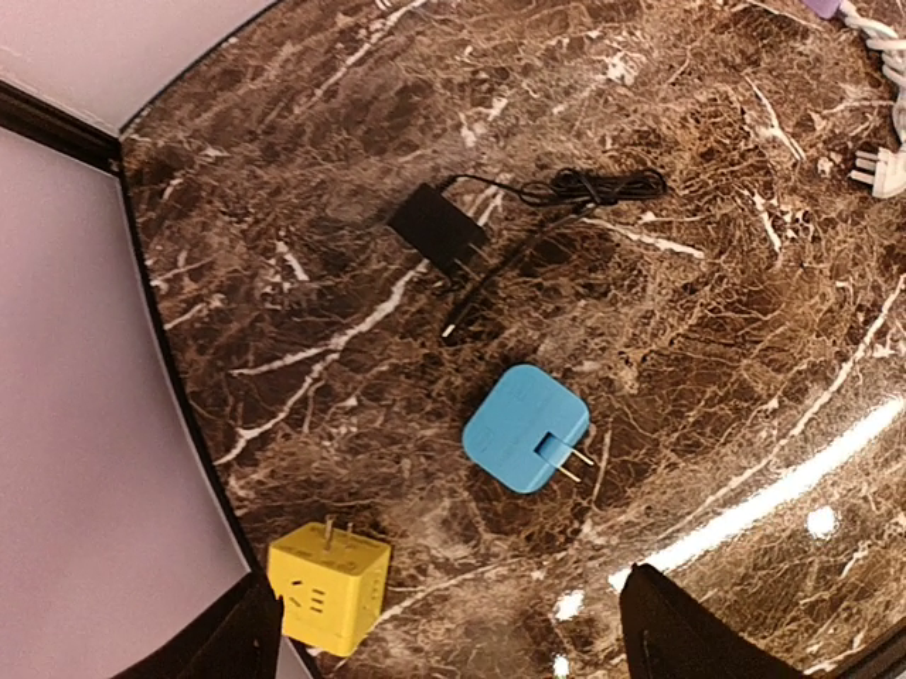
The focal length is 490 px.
Treating the picture as a map oriented with north at the top, which is further south: the blue plug at <520, 434> or the black adapter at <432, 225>?
Options: the black adapter | the blue plug

the blue plug

Seen from the camera, to align the gripper with the yellow plug at <329, 579>, should I move the yellow plug at <329, 579> right or left?
Options: left | right

right

If you listed the objects in the order a Hebrew reader scans a line, which comes last, the blue plug at <520, 434> or the yellow plug at <329, 579>?
Options: the blue plug | the yellow plug

the yellow plug

From the camera's perspective, should a hand pushing the blue plug at <520, 434> sideways toward the gripper start on its left or right side?
Options: left | right

right

